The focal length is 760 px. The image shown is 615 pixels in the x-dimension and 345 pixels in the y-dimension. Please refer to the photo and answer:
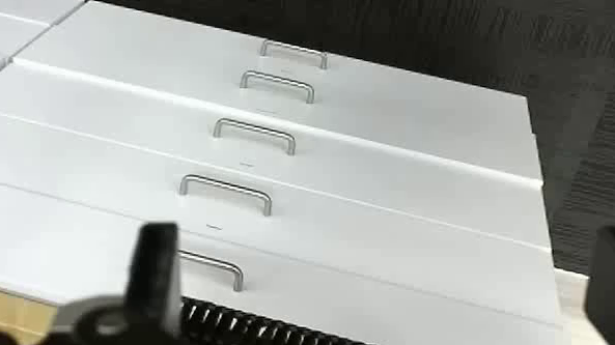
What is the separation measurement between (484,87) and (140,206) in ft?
2.287

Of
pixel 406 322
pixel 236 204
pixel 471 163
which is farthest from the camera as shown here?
pixel 471 163

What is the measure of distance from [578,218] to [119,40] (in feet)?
3.080

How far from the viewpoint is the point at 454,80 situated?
4.695 feet

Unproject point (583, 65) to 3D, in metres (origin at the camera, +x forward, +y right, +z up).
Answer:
(1.379, 0.479, 0.187)

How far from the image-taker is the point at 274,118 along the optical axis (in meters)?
1.085

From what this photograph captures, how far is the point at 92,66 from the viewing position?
1.120 metres

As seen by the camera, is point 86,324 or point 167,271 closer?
point 86,324

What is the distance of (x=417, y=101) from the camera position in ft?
4.027

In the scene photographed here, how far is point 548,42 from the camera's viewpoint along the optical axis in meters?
1.368

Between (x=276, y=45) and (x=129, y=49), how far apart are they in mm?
253

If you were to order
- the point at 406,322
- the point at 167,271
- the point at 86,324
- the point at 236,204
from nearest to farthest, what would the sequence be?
1. the point at 86,324
2. the point at 167,271
3. the point at 406,322
4. the point at 236,204

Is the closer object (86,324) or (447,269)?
(86,324)

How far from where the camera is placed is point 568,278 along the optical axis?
1607mm

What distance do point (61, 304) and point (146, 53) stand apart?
23.02 inches

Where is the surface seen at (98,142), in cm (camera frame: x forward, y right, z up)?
(94.8, -26.7, 3.8)

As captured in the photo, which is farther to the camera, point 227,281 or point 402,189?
point 402,189

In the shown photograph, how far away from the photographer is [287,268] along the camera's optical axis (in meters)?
0.810

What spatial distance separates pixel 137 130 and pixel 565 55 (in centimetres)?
78.8

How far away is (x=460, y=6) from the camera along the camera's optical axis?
4.463 feet

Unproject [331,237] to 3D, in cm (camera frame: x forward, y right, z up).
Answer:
(87.1, 2.6, -7.4)

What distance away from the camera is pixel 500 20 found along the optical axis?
53.56 inches

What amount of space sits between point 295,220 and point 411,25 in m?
0.632
